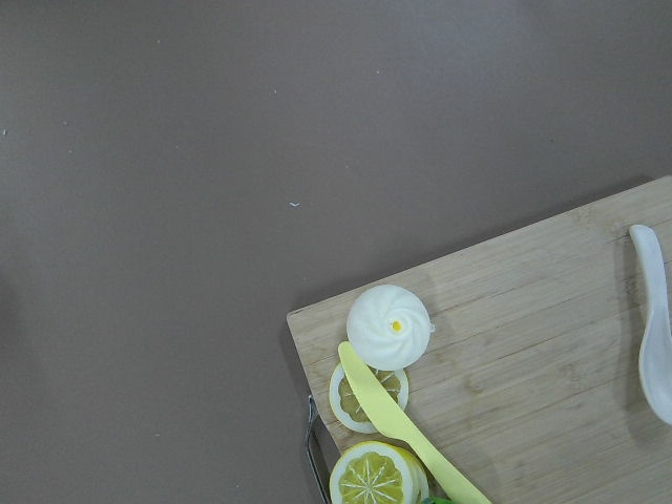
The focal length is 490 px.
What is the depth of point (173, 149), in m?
0.387
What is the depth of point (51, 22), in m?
0.394
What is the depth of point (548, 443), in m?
0.360
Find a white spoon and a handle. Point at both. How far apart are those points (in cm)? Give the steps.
White spoon: pixel (656, 341), depth ≈ 36.2 cm
Handle: pixel (645, 240), depth ≈ 37.3 cm
Difference in the image plane ≈ 7.5 cm
Depth difference = 37.3 − 36.2 = 1.1 cm
Distance = √(difference in the image plane² + depth difference²) = √(7.5² + 1.1²) = 7.6 cm
